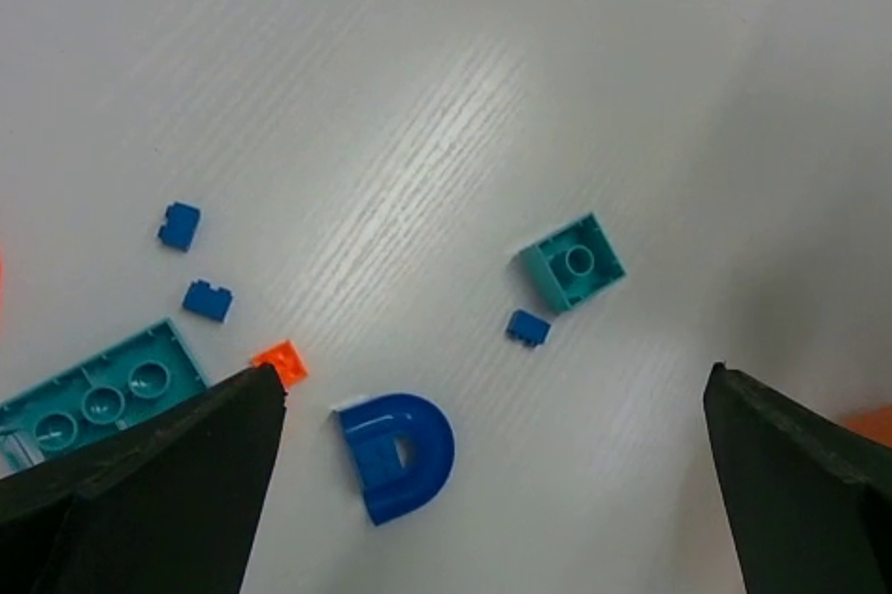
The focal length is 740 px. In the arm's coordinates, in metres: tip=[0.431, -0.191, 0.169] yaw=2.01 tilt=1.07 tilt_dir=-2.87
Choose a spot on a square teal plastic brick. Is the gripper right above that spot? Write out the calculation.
Square teal plastic brick: at (574, 264)
Where the gripper would land: (393, 406)
Gap right in the picture ≈ 0.079 m
Gap up in the picture ≈ 0.061 m
Picture right, in the arm's axes = (cos(yaw), sin(yaw)) = (cos(2.01), sin(2.01)) = (-0.425, 0.905)
Picture up, in the arm's axes = (-sin(yaw), cos(yaw)) = (-0.905, -0.425)
Move = gap right × picture right + gap up × picture up = 0.079 × (-0.425, 0.905) + 0.061 × (-0.905, -0.425) = (-0.089, 0.046) m
New position = tip + move = (0.431, -0.191) + (-0.089, 0.046) = (0.342, -0.145) m
Distance to move = √((-0.089)² + 0.046²) = 0.100 m
Lined up (within 0.02 m)? 0.100 ≥ 0.02, so no
